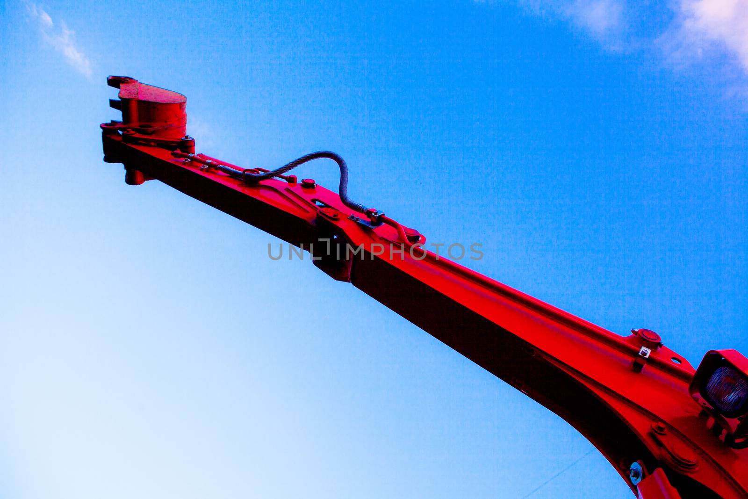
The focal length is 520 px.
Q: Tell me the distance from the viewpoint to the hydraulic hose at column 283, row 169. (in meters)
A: The hydraulic hose at column 283, row 169 sits about 2.23 m away.
